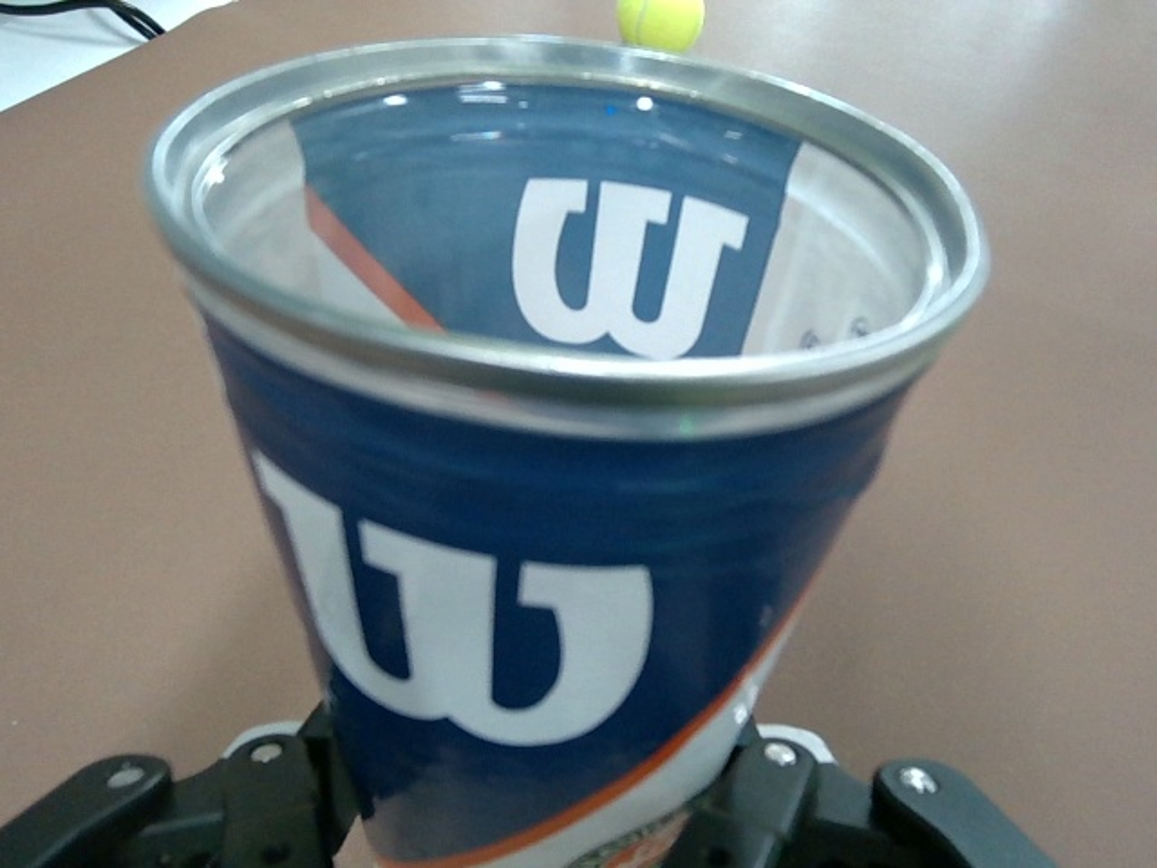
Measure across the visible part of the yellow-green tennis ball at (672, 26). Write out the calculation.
Physical size ≈ 5.6 cm
Opposite edges: (620, 26), (702, 26)
Apparent size = 702 - 620 = 82 px
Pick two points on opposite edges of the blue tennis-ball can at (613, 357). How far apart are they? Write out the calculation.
Physical size ≈ 13.6 cm
Opposite edges: (504, 39), (741, 726)
Apparent size = √((741 - 504)² + (726 - 39)²) = 727 px
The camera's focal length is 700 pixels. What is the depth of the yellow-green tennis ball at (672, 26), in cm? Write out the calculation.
Depth = focal length × physical size / apparent size = 700 × 5.6 / 82 = 47.8 cm
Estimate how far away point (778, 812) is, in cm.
9.6
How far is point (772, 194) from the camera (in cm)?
14.3
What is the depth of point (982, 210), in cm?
46.1
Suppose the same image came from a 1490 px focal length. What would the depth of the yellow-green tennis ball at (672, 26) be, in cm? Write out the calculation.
Depth = focal length × physical size / apparent size = 1490 × 5.6 / 82 = 101.8 cm
